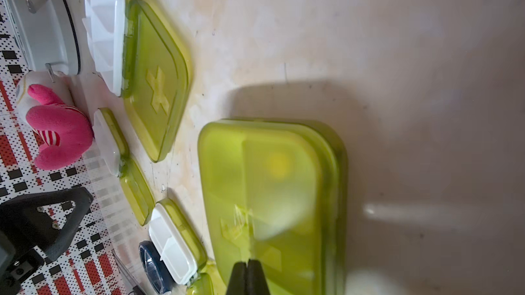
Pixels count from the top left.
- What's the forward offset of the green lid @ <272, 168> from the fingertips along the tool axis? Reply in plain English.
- Projected onto the approach axis, the distance from the fingertips to the green lid @ <272, 168> comes to 7 mm.
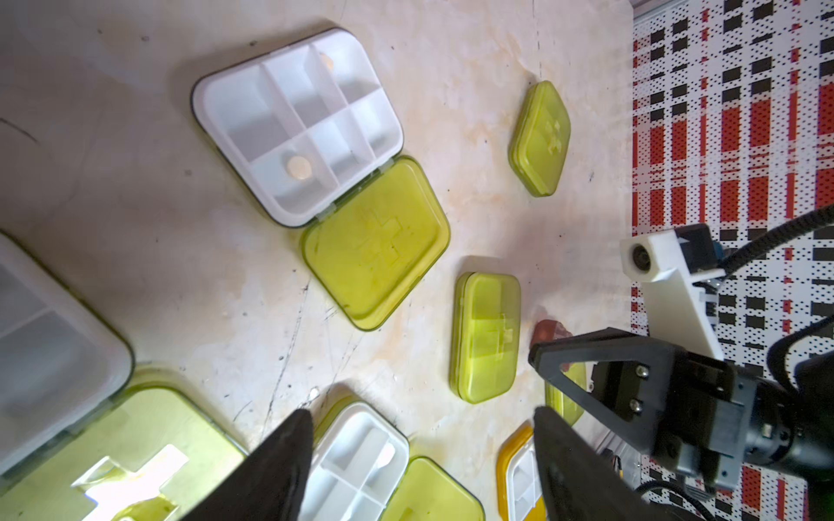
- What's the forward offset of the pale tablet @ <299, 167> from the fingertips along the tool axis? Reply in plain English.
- Projected onto the approach axis, the distance from the fingertips to the pale tablet @ <299, 167> comes to 91 mm.
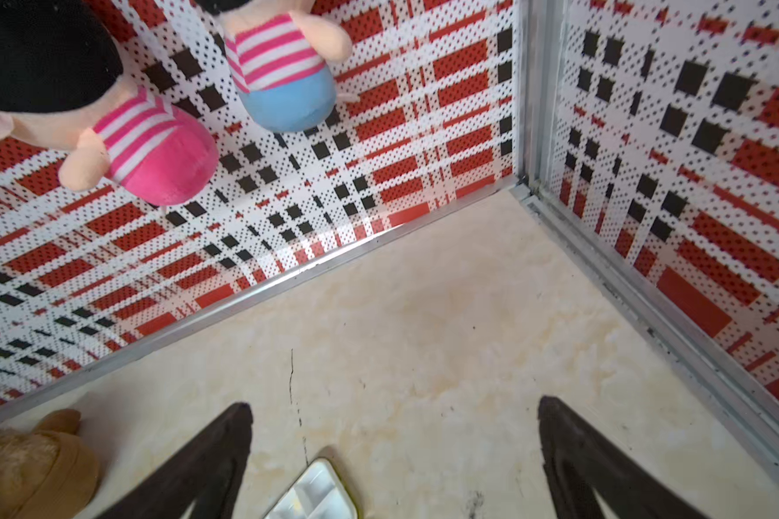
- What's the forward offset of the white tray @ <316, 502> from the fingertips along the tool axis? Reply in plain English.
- Projected onto the approach axis, the distance from the fingertips to the white tray @ <316, 502> comes to 81 mm.
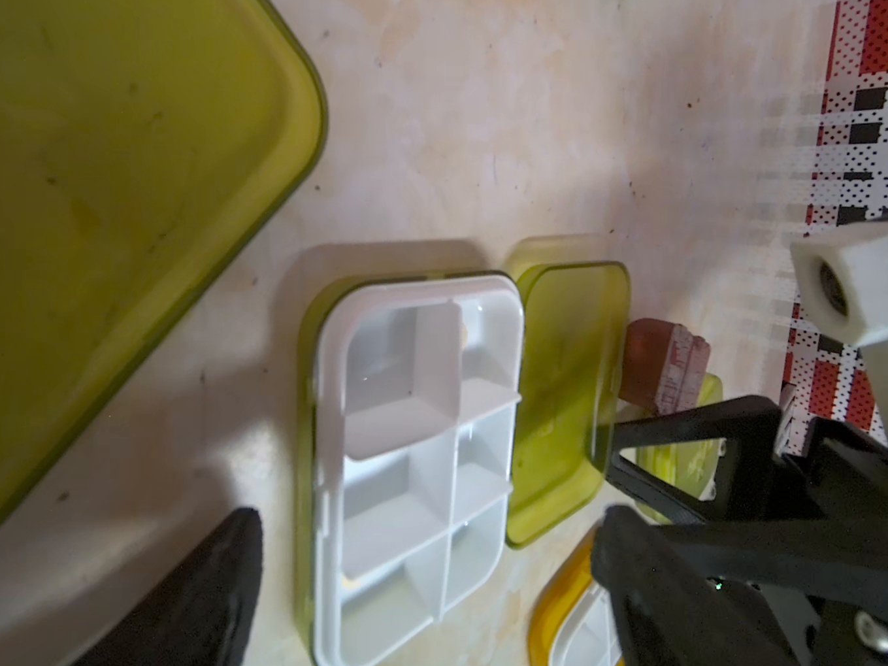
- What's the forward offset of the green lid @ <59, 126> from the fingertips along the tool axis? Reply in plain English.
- Projected onto the approach axis, the distance from the fingertips to the green lid @ <59, 126> comes to 10 mm.
